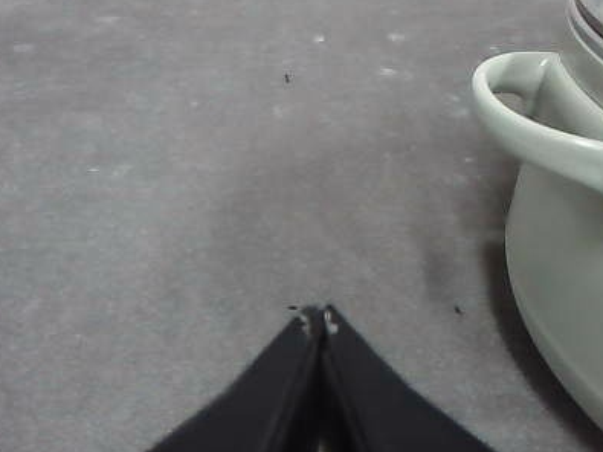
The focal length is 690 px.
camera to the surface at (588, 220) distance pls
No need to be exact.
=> About 21 centimeters from the camera.
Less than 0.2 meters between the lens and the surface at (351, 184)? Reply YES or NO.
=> NO
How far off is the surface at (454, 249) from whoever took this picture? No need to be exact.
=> The surface at (454, 249) sits about 35 centimeters away.
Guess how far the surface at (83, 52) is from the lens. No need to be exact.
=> The camera is 55 centimeters from the surface at (83, 52).
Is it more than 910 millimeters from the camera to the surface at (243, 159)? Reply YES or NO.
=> NO
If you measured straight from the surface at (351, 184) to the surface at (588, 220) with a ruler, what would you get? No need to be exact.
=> 19 centimeters or so.
